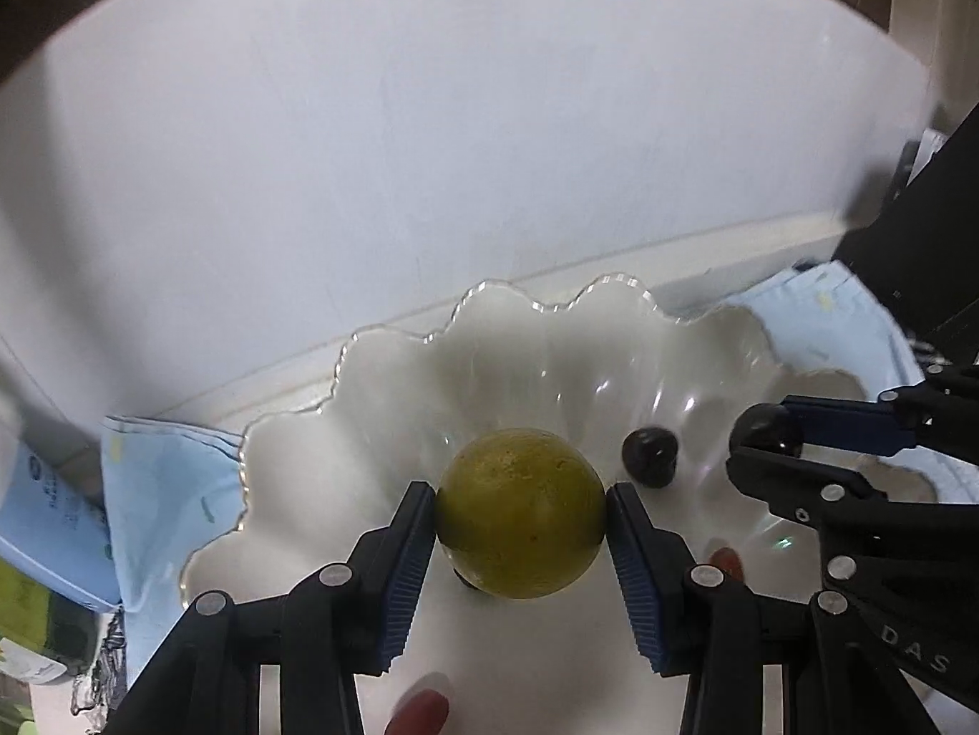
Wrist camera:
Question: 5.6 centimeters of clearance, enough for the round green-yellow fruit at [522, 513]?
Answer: yes

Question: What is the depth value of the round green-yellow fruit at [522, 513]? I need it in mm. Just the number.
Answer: 99

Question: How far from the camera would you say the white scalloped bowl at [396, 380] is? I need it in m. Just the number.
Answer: 0.189

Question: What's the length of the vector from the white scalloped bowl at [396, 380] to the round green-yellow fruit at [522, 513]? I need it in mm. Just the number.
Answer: 110

